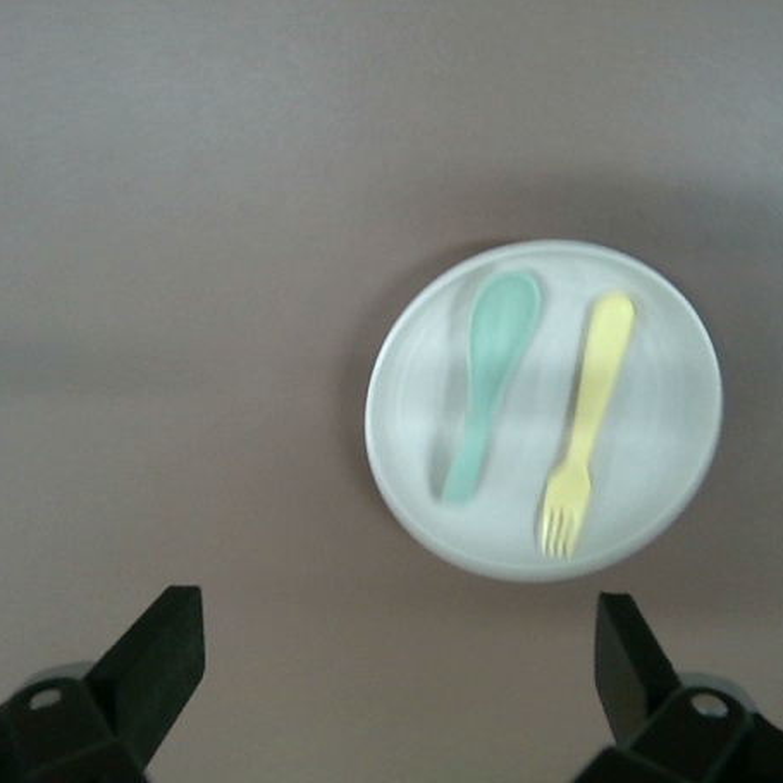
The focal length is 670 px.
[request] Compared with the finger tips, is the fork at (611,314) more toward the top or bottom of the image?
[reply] Top.
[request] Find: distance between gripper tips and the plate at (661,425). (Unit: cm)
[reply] 26.9 cm.
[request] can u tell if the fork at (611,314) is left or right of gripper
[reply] Right.
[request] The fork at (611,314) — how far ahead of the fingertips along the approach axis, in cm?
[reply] 21.4 cm.
